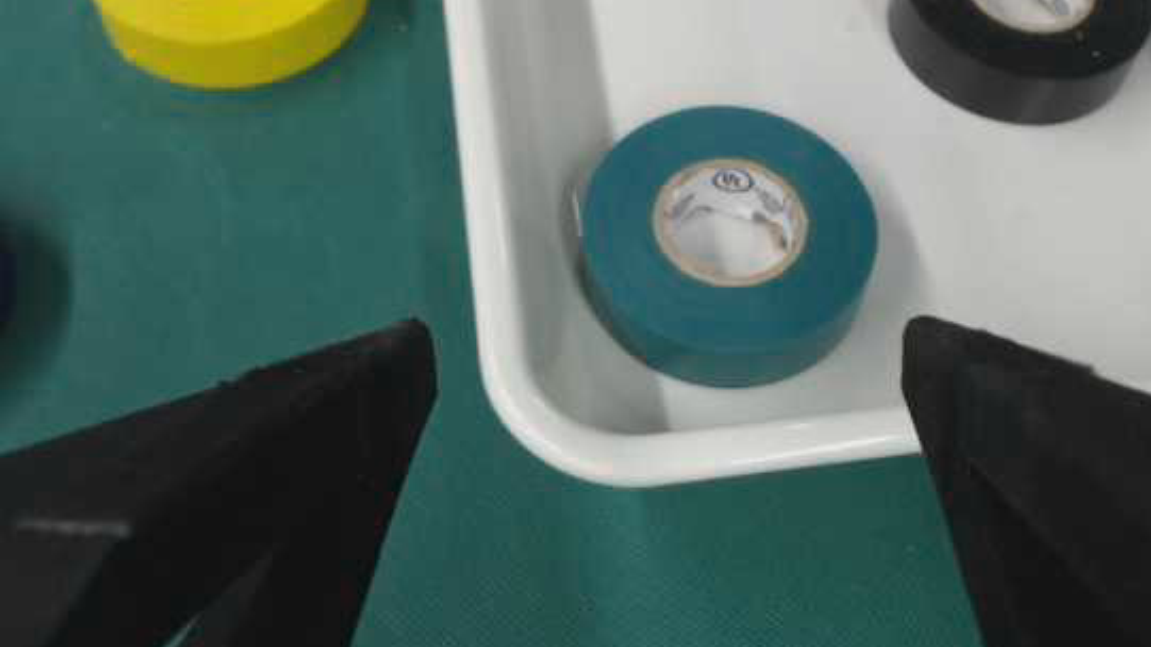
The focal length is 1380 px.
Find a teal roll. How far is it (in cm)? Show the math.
Position in the image: (715, 320)
Edges: (584, 246), (875, 246)
Size in the image = 875 − 584 = 291 px
Actual size ≈ 6.9 cm
Depth = focal length × actual size ÷ size in the image = 1380 × 6.9 ÷ 291 = 32.7 cm
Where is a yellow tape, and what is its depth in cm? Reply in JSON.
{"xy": [247, 30], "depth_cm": 36.0}
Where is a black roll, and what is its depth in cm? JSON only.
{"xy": [1009, 73], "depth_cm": 36.1}
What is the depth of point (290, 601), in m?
0.125
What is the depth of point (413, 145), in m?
0.364
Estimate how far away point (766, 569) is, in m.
0.307
